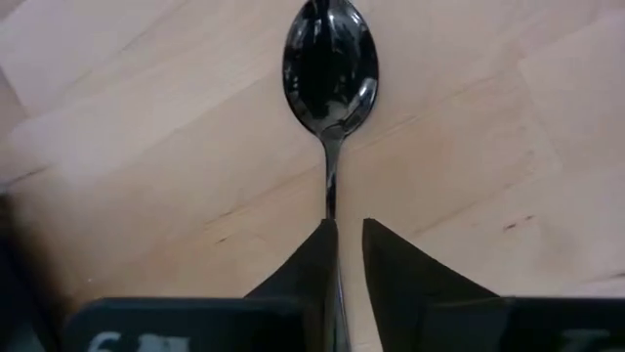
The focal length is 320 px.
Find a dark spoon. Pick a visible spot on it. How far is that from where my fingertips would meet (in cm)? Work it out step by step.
Where the fingertips would meet: at (344, 234), depth ~ 11.0 cm
Dark spoon: at (330, 57), depth ~ 12.7 cm
Ahead = object depth - fingertip depth = 12.7 - 11.0 = 1.7 cm
Right of the fingertips ~ -0.4 cm
Down from the fingertips ~ -6.8 cm
Total distance = sqrt(ahead**2 + right**2 + down**2) = sqrt(1.7**2 + (-0.4)**2 + (-6.8)**2) = 7.0 cm
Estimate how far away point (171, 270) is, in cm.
16.1
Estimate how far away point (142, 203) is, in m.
0.16
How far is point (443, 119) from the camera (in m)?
0.13
